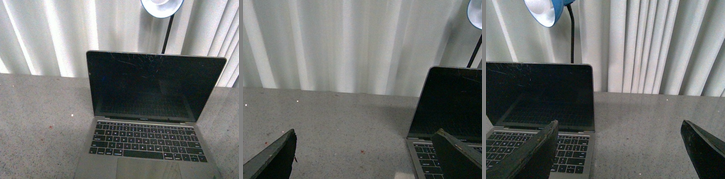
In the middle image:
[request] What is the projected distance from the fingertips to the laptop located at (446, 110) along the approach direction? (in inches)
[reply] Around 9.3 inches to go.
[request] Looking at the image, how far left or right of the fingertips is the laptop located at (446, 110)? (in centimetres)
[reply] Around 21.0 centimetres right.
